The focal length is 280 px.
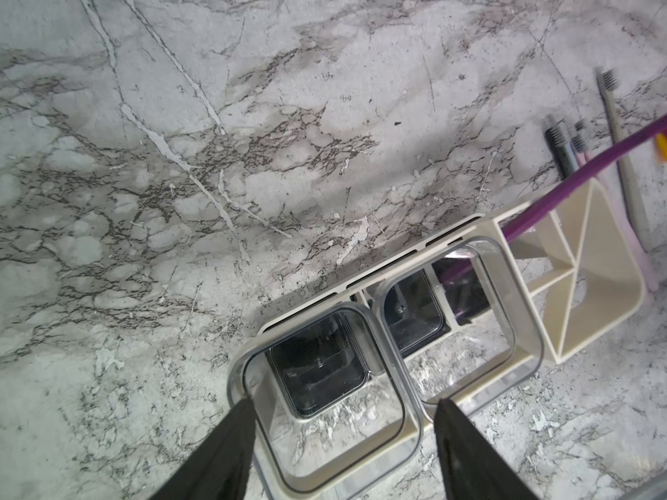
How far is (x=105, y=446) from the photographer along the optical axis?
21.2 cm

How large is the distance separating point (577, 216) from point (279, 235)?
0.202 m

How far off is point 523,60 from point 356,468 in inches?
14.44

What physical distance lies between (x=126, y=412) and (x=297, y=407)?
0.434 ft

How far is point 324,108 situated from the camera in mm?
253

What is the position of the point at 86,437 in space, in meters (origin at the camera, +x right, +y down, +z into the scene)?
(-0.184, 0.131, 0.211)

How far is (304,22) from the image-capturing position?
10.10 inches

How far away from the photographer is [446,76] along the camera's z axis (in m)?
0.271

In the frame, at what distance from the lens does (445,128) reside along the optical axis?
0.875 ft

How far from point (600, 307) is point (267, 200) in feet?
0.784

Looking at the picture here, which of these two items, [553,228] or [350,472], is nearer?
[350,472]

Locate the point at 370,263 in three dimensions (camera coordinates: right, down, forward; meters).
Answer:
(0.034, 0.012, 0.248)

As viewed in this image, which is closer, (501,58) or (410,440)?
(410,440)

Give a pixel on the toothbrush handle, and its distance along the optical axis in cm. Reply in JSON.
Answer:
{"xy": [580, 178], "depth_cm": 14.7}

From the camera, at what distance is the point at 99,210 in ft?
0.733

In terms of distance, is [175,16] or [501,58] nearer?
[175,16]

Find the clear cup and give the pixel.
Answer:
(324, 367)

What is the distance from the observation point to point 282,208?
9.52 inches

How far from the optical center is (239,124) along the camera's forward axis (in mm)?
242
